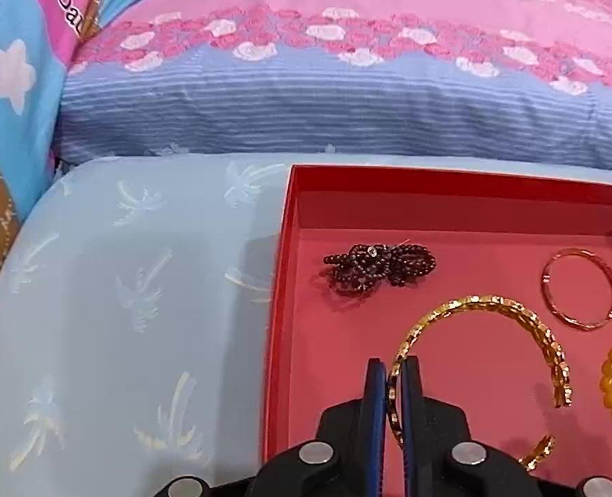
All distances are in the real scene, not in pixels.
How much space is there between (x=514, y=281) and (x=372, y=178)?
0.103 meters

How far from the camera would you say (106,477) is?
17.0cm

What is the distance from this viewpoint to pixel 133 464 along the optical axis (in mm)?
175

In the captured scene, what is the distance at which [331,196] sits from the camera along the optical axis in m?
0.240

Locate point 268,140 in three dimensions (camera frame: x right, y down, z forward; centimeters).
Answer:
(-3.3, -8.9, 34.7)

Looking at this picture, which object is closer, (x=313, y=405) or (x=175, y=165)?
(x=313, y=405)

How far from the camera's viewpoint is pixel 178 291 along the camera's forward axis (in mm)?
238

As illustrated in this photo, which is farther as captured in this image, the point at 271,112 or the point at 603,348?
the point at 271,112

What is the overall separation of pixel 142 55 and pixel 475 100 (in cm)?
30.5

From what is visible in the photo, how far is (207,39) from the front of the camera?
0.365m

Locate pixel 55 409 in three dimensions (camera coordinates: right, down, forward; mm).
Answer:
(-141, 84, 192)

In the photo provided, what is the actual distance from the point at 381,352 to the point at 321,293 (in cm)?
4.6

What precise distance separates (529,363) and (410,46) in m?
0.297

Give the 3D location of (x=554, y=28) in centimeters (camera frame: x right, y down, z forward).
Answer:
(30.6, -29.3, 42.8)

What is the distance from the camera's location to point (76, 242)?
26.6 cm

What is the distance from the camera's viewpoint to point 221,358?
21.1 centimetres

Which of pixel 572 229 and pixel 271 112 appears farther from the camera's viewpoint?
pixel 271 112

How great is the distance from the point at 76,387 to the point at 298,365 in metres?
0.125

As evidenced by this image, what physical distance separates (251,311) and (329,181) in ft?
0.268

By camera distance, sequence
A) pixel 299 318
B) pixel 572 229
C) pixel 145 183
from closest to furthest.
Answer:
pixel 299 318 < pixel 572 229 < pixel 145 183

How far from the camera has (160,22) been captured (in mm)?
405

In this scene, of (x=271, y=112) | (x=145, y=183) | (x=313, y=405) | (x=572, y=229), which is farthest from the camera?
(x=271, y=112)

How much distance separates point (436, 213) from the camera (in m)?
0.242
